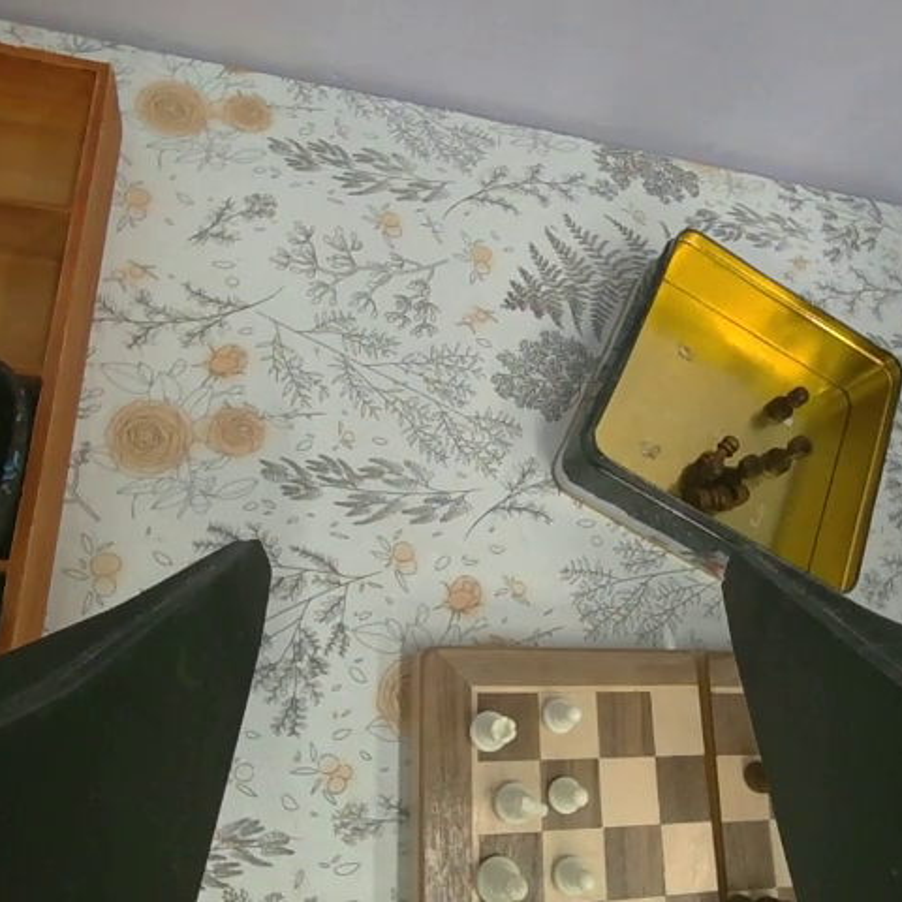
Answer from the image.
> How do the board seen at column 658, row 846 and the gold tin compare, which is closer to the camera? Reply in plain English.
That's the board.
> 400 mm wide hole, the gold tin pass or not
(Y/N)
Y
